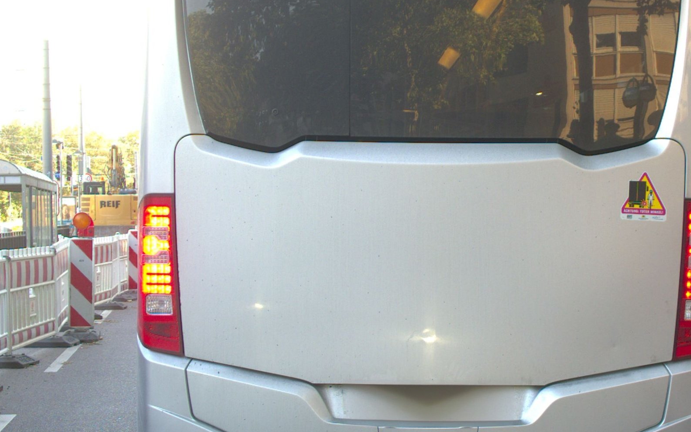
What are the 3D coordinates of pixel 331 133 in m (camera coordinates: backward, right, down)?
(-6.30, -0.06, -0.35)

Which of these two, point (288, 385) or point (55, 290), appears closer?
point (288, 385)

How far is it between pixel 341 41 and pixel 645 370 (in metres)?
1.88

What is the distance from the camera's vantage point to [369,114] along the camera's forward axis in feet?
20.5

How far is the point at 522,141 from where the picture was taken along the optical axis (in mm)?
6246

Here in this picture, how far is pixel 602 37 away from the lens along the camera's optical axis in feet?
20.6

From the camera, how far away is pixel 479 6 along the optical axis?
631cm

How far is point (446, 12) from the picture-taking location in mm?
6257

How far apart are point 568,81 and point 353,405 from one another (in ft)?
5.32

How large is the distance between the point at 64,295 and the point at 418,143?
10922 millimetres

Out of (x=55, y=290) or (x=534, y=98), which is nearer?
(x=534, y=98)

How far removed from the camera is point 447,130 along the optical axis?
246 inches

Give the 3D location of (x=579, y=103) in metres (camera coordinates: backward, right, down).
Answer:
(-6.22, 0.97, -0.46)

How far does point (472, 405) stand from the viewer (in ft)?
20.5

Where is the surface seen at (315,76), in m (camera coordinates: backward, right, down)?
(-6.24, -0.12, -0.58)

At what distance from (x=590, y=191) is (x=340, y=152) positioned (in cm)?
106

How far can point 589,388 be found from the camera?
628cm

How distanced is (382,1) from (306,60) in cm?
40

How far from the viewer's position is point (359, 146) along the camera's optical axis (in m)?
6.23

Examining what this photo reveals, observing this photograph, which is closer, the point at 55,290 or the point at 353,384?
the point at 353,384

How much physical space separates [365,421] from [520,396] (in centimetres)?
66
